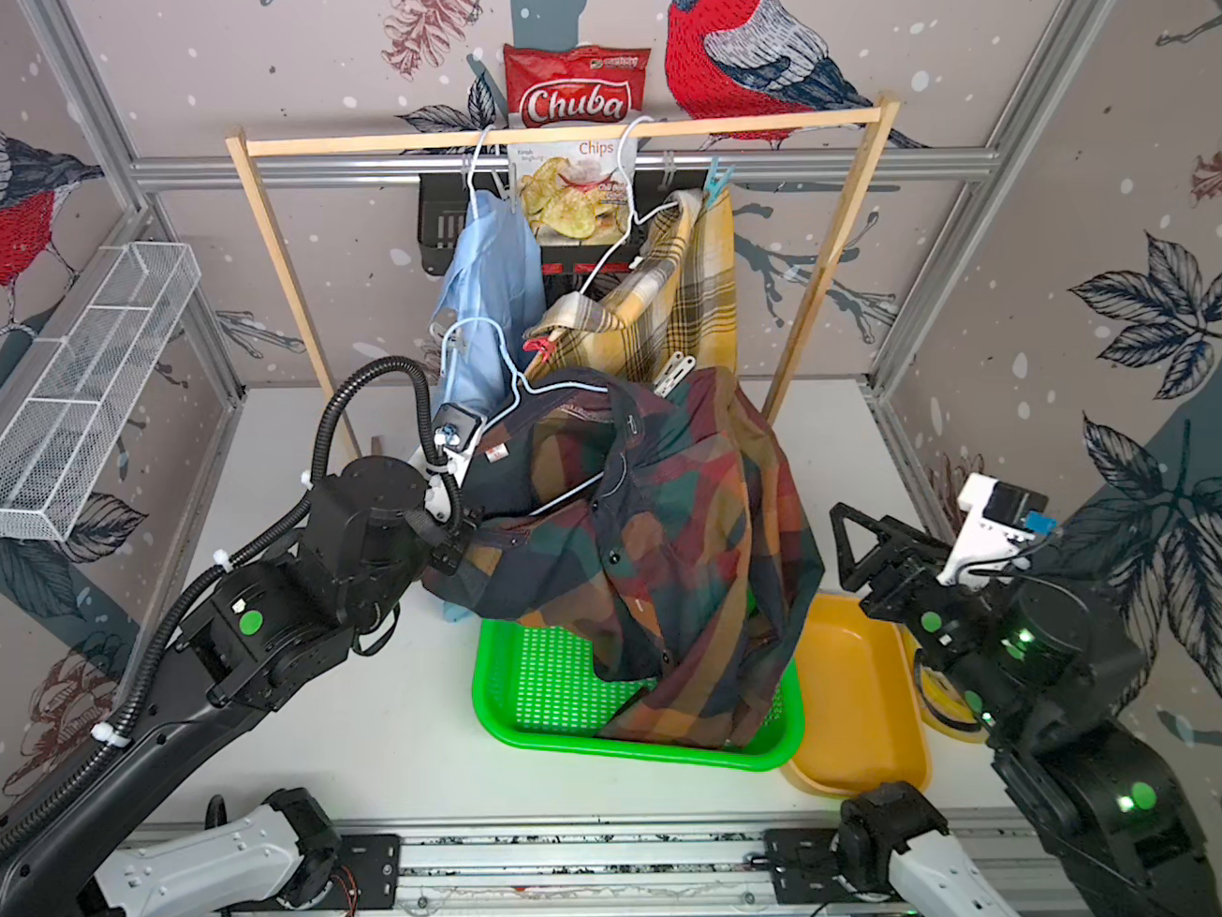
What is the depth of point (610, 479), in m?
0.644
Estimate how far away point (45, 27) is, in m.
0.789
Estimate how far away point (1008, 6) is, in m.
0.818
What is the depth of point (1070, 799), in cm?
42.9
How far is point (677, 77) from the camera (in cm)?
89.9
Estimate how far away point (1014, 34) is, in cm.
84.3
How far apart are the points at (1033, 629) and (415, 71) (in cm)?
88.4
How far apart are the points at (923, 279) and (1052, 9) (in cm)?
38.3
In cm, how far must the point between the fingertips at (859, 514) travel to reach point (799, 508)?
13.8
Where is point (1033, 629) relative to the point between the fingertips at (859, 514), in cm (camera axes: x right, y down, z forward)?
1.0, 5.1, -20.3
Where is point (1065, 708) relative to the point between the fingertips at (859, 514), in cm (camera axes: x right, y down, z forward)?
3.3, 10.2, -19.9
